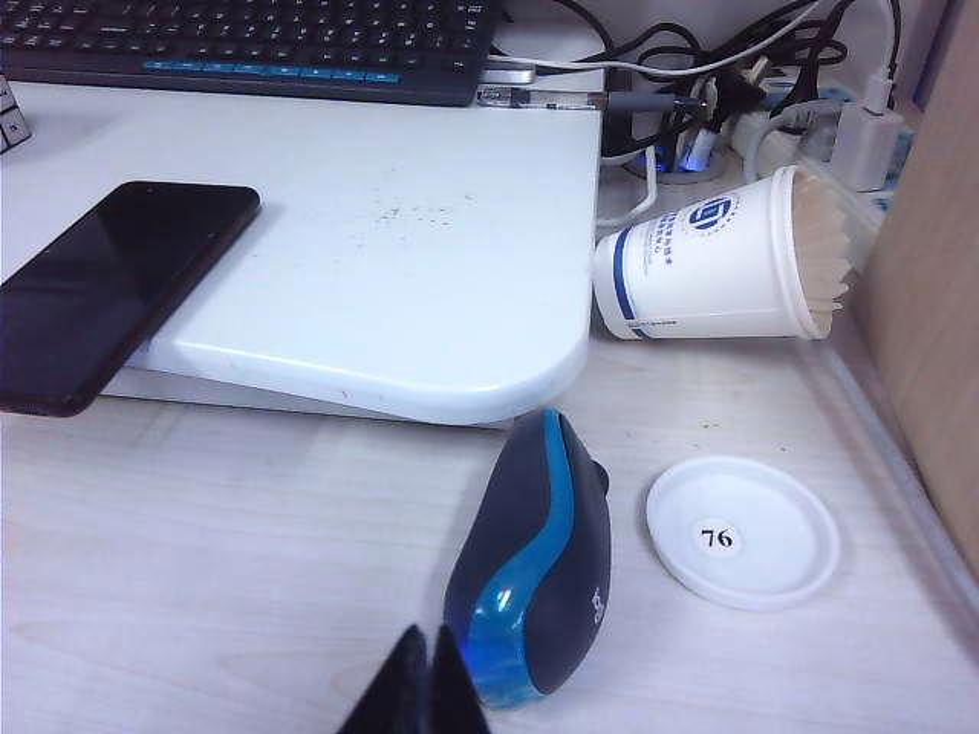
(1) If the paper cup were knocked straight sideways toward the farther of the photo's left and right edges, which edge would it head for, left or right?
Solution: left
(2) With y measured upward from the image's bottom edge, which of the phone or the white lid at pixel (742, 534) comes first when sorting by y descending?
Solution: the phone
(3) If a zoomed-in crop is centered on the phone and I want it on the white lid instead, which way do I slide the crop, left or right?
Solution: right
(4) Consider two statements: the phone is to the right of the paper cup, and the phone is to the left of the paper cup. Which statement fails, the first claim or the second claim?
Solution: the first claim
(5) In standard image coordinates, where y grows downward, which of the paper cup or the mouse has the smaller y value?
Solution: the paper cup
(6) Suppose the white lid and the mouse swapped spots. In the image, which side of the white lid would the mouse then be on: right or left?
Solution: right
